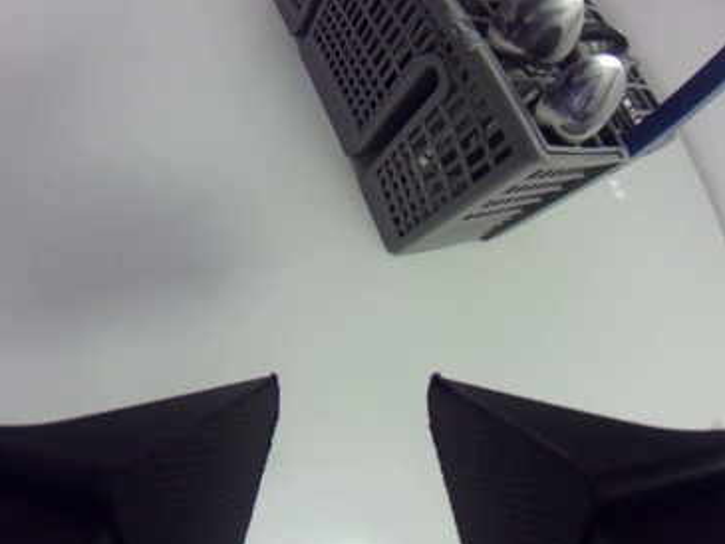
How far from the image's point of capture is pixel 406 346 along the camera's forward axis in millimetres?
283

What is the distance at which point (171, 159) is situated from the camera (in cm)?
26.7

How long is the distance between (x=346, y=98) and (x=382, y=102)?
3.8 centimetres

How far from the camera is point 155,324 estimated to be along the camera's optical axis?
0.232m

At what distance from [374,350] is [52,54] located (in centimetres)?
32.5

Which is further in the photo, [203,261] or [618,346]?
[618,346]

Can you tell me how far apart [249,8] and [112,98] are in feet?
0.491

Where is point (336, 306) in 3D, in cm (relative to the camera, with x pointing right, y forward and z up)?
(-1.6, 27.5, -2.1)

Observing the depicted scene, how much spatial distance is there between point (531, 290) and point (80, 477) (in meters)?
0.338

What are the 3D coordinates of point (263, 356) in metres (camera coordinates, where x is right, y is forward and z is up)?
(-0.056, 0.249, -0.048)

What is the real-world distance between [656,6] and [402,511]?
2.471 feet

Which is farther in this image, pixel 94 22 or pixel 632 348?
pixel 632 348

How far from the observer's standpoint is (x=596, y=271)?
0.373 meters

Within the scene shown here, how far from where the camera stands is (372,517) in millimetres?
237

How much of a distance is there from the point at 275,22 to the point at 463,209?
0.792 feet

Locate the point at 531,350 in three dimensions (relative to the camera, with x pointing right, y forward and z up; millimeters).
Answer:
(126, 317, -58)

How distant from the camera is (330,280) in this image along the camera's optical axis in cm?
28.0

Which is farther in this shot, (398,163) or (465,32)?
(398,163)

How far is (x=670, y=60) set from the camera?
52.0 cm

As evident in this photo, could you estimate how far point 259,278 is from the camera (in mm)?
264

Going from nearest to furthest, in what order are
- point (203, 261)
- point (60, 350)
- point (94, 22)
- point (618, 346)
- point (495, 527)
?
point (495, 527) < point (60, 350) < point (203, 261) < point (94, 22) < point (618, 346)

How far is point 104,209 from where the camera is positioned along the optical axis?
24.0 cm

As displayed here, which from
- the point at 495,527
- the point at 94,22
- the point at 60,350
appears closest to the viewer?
the point at 495,527
